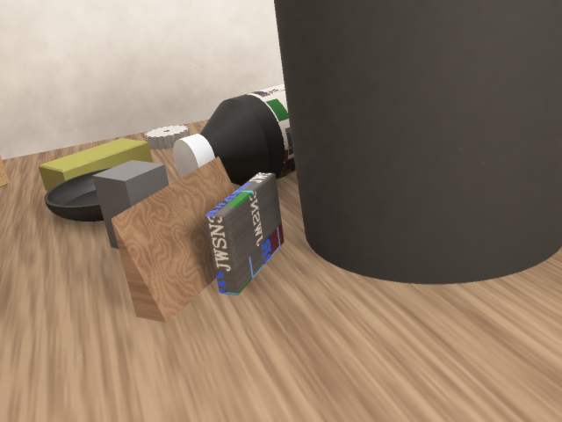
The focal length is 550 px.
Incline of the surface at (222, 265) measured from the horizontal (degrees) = 90
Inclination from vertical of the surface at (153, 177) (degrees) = 0
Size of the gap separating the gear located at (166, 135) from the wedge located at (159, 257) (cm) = 22.5
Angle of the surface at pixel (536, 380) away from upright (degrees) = 90
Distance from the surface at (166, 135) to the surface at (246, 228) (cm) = 28.0
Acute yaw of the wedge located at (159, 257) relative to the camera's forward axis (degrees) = 29
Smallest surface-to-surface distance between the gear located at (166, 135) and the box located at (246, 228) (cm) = 24.3
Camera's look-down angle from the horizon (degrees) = 22
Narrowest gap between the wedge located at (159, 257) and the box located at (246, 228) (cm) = 0.7
